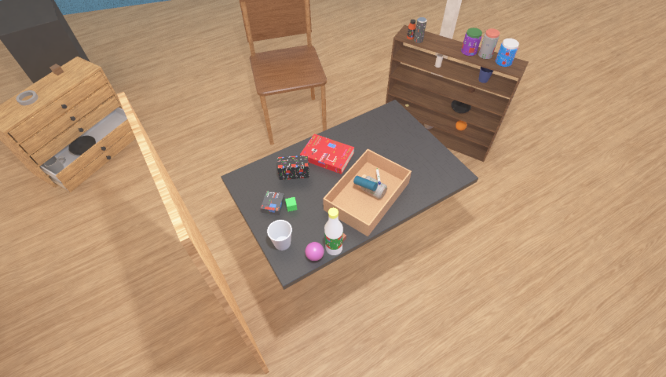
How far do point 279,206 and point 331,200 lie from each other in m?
0.197

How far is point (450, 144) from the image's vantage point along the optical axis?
9.030 ft

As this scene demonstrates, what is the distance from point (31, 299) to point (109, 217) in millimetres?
572

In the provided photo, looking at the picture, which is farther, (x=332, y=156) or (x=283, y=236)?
(x=332, y=156)

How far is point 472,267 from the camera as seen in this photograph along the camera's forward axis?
221.5cm

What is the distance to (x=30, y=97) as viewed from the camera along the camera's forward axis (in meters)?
2.356

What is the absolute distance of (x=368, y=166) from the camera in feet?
5.413

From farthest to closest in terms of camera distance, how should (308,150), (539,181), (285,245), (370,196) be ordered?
(539,181), (308,150), (370,196), (285,245)

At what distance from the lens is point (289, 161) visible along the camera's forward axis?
157.7 centimetres

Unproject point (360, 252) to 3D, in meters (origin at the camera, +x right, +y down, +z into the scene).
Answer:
(0.154, 0.364, 2.278)

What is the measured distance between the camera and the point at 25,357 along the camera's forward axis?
195.8 centimetres

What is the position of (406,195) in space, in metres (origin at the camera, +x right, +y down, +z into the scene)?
(0.286, 0.029, 1.561)

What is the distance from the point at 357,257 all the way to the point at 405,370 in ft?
2.065

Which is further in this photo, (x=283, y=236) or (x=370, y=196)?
(x=370, y=196)

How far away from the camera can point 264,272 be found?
7.262 ft

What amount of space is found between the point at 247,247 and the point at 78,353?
0.949 m

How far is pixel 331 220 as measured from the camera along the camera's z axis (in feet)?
4.131

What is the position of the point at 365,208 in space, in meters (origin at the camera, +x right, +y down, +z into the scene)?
(0.124, 0.076, 1.524)

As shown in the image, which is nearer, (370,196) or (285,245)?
(285,245)

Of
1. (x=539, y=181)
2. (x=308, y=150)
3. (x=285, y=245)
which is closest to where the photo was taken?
(x=285, y=245)

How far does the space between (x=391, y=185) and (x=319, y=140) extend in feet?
1.202

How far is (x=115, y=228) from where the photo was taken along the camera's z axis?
7.861ft

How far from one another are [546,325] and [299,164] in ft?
4.942
